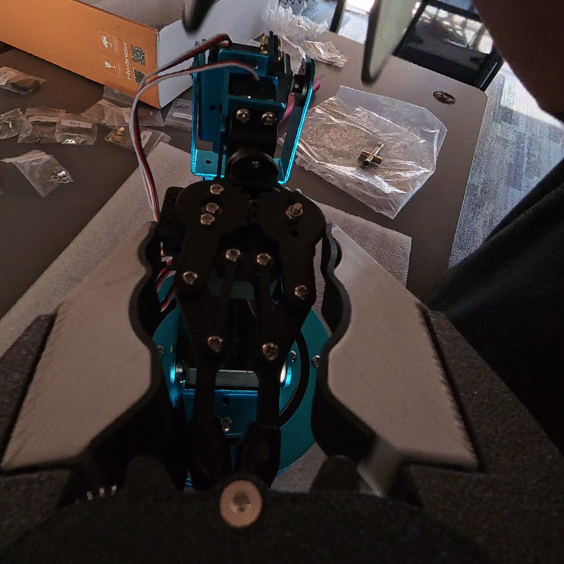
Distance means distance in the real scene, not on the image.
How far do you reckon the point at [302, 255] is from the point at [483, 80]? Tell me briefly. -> Somewhere around 247 centimeters.
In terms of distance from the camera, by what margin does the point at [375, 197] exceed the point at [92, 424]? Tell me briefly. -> Just about 35 centimeters.
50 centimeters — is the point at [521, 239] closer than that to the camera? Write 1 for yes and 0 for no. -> 1
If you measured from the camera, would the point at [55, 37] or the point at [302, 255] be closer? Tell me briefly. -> Going with the point at [302, 255].
